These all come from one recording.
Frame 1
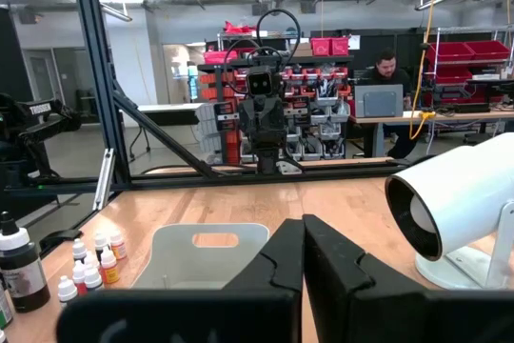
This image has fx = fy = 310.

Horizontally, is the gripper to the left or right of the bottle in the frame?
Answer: Right.
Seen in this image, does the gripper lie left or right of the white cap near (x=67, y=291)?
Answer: Right.
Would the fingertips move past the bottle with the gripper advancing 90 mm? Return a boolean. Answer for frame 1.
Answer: False
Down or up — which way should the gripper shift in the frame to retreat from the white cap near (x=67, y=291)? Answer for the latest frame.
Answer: Up.
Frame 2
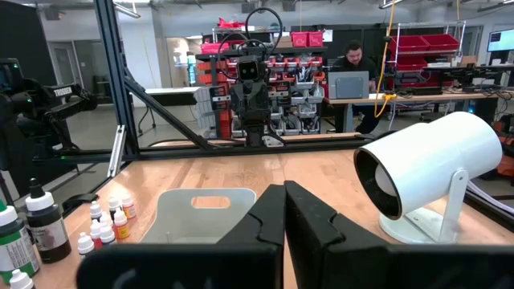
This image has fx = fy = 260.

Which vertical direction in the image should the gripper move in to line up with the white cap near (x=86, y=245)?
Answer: Down.
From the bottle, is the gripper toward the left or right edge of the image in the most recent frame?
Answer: Right.
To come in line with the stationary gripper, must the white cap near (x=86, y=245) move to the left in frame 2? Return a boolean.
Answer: False
